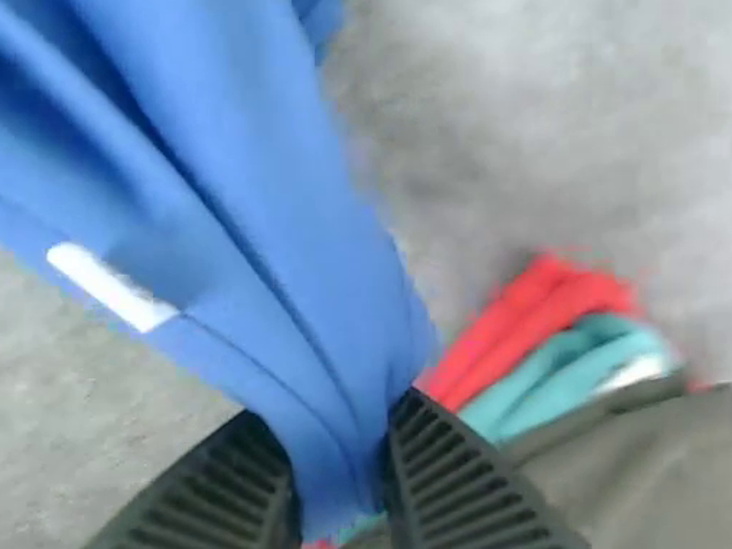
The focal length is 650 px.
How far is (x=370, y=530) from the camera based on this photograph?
10.26 inches

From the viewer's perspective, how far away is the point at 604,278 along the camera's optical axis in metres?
0.301

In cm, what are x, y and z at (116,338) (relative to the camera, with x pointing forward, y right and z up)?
(26.0, -9.7, -2.5)

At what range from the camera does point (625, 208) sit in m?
0.306

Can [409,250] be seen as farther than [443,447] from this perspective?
Yes

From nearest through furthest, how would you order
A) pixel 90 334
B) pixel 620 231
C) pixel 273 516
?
pixel 273 516, pixel 90 334, pixel 620 231

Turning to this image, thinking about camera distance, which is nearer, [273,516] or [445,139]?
[273,516]

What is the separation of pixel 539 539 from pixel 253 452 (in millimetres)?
46

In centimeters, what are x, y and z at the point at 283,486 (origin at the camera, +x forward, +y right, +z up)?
(9.9, -1.2, -3.2)

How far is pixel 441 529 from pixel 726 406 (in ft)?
0.723

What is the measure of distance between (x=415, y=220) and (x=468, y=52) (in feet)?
0.244

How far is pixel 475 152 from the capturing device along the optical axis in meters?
0.283

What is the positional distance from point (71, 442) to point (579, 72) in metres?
0.263

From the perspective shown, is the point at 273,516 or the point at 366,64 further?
the point at 366,64

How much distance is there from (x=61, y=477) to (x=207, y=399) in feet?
0.201

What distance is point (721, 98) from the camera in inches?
12.17

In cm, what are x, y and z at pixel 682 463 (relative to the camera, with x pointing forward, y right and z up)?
(25.9, 12.8, -7.6)

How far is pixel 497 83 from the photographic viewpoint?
280mm

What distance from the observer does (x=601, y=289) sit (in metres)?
0.283

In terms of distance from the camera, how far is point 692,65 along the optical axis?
30.2 centimetres

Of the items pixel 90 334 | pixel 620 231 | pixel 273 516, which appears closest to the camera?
pixel 273 516

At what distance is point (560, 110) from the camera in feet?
0.948

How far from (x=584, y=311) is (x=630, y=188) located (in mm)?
71
